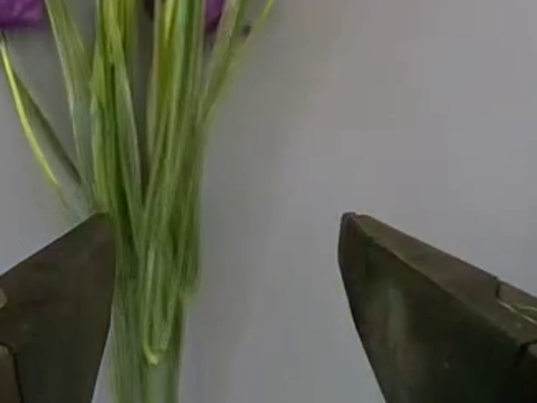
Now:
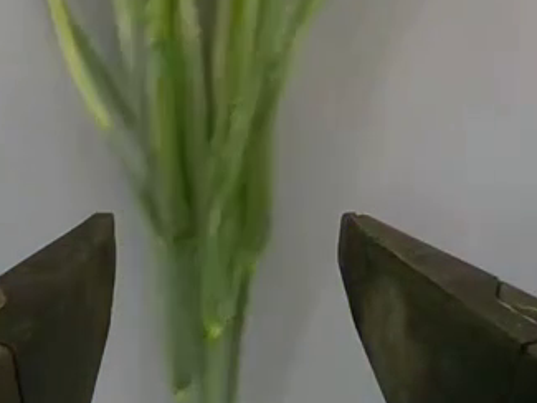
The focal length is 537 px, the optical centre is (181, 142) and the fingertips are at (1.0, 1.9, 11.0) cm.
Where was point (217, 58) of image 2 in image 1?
[149, 123]
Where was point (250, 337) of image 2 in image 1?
[186, 365]
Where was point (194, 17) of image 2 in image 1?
[128, 89]
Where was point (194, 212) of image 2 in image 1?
[134, 253]
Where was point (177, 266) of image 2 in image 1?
[120, 305]
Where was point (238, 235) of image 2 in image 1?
[171, 269]
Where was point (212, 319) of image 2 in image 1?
[152, 348]
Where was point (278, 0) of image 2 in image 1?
[197, 77]
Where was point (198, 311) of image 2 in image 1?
[139, 343]
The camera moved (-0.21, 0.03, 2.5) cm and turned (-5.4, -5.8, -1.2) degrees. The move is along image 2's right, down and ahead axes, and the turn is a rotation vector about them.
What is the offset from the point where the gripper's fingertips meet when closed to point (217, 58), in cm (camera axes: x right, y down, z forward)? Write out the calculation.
In image 1: (149, 123)
Lens distortion: small
With the camera's turn undone = (149, 123) rotated by (5.4, 5.8, 1.2) degrees = (204, 72)
Parallax in y = 72 − 58 = 14 px
Pixels from centre = 72 − 142 = -70 px
Depth = (focal length × move down − pixels from centre × move ahead) ÷ parallax = (537 × 0.03 − (-70) × 2.5) ÷ 14 = (16.11 − (-175)) ÷ 14 = 191.11 ÷ 14 = 13.7 cm
Right of the camera = (x − centre x) × depth ÷ focal length = (217 − 181) × 13.7 ÷ 537 = 0.9 cm
Down from the camera = (y − centre y) × depth ÷ focal length = (58 − 142) × 13.7 ÷ 537 = -2.1 cm
Offset = (right, down, depth) − fingertips = (0.9, -2.1, 13.7) − (1.0, 1.9, 11.0) = (-0.1, -4.0, 2.7) cm
Between the fingers? no
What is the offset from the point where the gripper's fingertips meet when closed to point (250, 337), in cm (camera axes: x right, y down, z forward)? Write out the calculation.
In image 1: (186, 365)
Lens distortion: small
With the camera's turn undone = (186, 365) rotated by (5.4, 5.8, 1.2) degrees = (236, 309)
Parallax in y = 309 − 337 = -28 px
Pixels from centre = 309 − 142 = 167 px
Depth = (focal length × move down − pixels from centre × move ahead) ÷ parallax = (537 × 0.03 − 167 × 2.5) ÷ (-28) = (16.11 − 417.5) ÷ (-28) = -401.39 ÷ (-28) = 14.3 cm
Right of the camera = (x − centre x) × depth ÷ focal length = (250 − 181) × 14.3 ÷ 537 = 1.8 cm
Down from the camera = (y − centre y) × depth ÷ focal length = (337 − 142) × 14.3 ÷ 537 = 5.2 cm
Offset = (right, down, depth) − fingertips = (1.8, 5.2, 14.3) − (1.0, 1.9, 11.0) = (0.8, 3.3, 3.3) cm
Between the fingers? no
